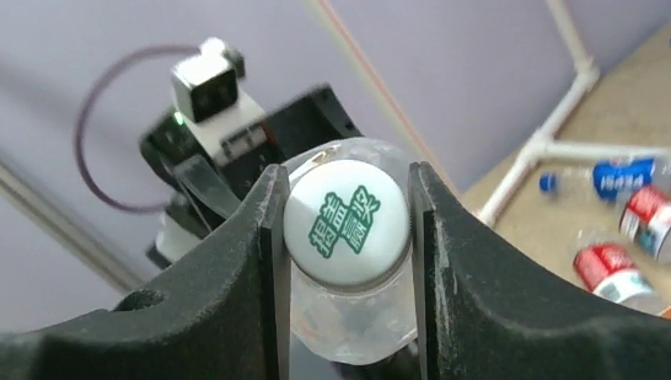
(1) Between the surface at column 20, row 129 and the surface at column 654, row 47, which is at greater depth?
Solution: The surface at column 654, row 47
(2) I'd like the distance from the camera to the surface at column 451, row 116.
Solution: 90 cm
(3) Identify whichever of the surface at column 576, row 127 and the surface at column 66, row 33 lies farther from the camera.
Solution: The surface at column 576, row 127
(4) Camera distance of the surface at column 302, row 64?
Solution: 80 cm
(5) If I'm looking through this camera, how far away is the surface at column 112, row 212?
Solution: 80 cm
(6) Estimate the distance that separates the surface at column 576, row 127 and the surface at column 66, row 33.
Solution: 80 cm
